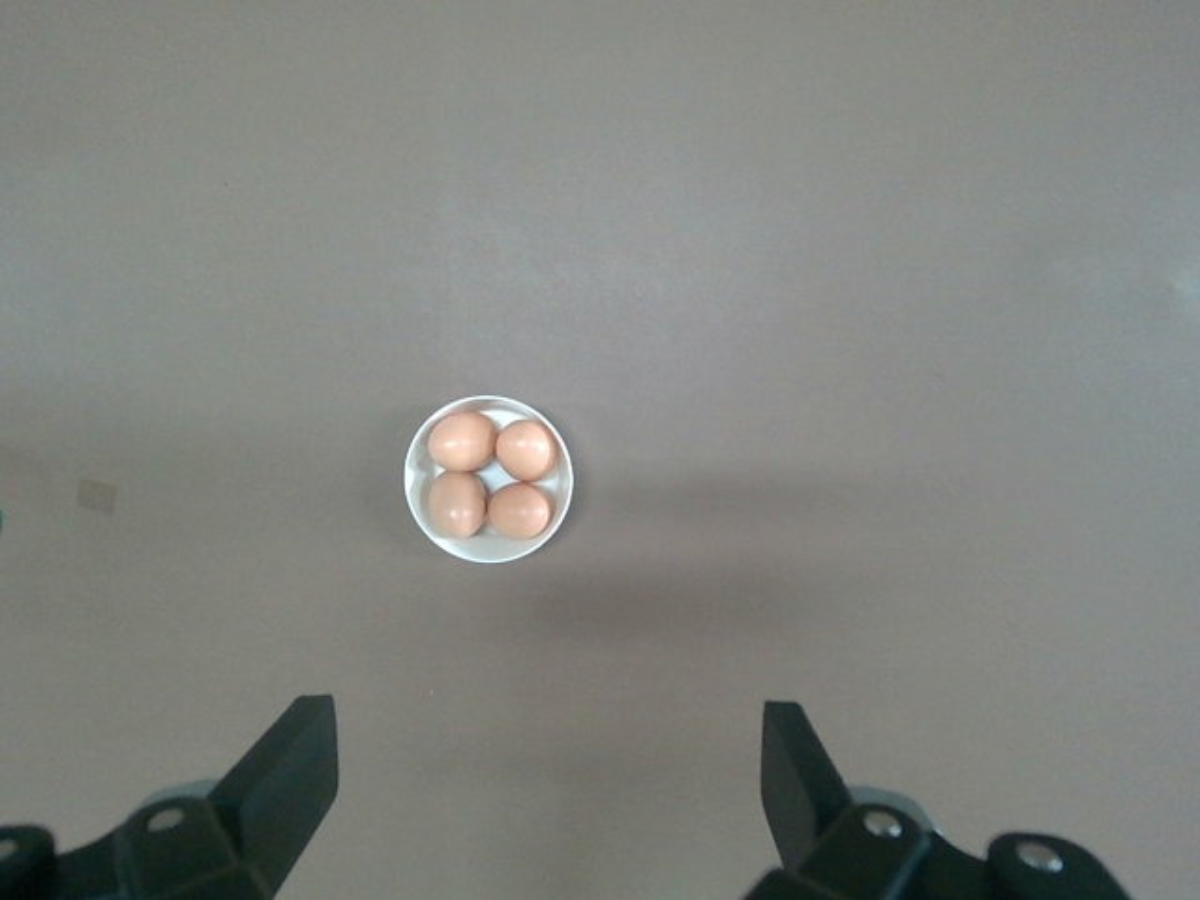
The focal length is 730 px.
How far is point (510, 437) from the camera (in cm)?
51.1
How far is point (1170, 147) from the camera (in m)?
0.526
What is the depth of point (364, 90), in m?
0.525
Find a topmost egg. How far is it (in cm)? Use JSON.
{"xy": [460, 441], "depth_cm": 50.5}
